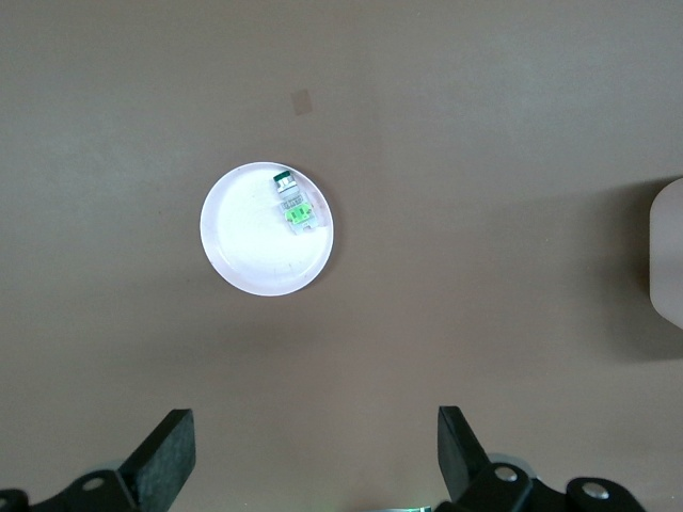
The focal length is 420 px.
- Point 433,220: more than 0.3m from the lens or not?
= Yes
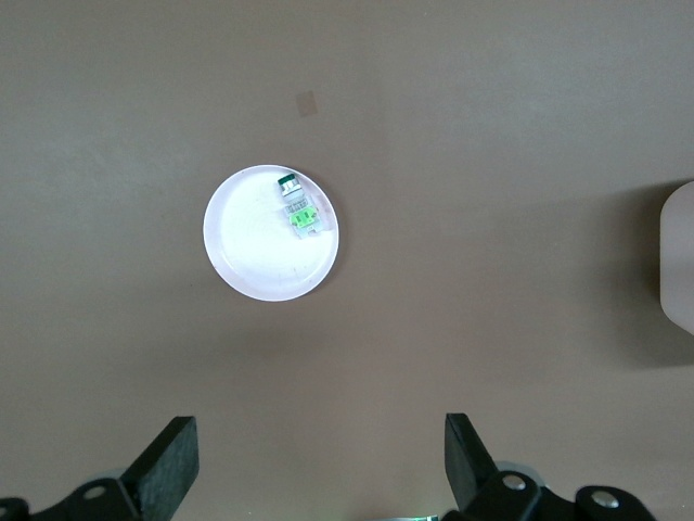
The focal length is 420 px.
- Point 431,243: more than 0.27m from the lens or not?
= Yes
